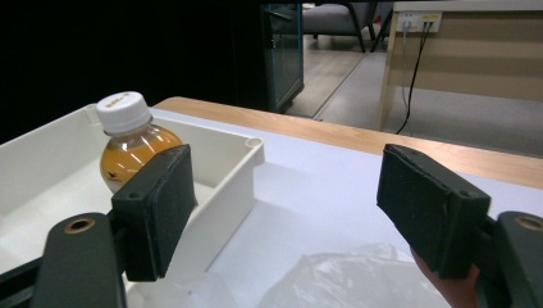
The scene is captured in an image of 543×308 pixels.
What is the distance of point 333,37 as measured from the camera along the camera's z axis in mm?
3627

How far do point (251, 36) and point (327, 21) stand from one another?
1882 mm

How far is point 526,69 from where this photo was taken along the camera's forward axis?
112.3 cm

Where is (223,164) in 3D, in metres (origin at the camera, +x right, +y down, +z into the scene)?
(-0.056, 0.013, 0.330)

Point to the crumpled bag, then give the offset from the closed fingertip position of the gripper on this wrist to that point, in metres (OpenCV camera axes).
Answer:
(346,282), offset (0.032, 0.064, 0.039)

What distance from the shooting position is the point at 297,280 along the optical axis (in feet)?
0.516

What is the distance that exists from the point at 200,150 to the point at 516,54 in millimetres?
1384

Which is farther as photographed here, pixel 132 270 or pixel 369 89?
pixel 369 89

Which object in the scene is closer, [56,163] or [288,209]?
[288,209]

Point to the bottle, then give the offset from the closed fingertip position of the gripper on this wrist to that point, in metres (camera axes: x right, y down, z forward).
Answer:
[128, 145], offset (-0.102, -0.012, 0.070)

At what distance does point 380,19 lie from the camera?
3.393 metres

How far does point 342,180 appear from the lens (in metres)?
0.347

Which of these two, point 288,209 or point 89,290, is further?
point 288,209

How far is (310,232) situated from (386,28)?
3.208 meters

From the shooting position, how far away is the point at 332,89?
2258mm

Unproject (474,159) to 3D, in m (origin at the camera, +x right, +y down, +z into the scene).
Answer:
(0.282, 0.009, 0.383)

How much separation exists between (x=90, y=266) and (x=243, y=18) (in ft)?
4.768

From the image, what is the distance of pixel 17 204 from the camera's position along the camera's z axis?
1.139ft

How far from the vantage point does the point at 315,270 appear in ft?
0.513
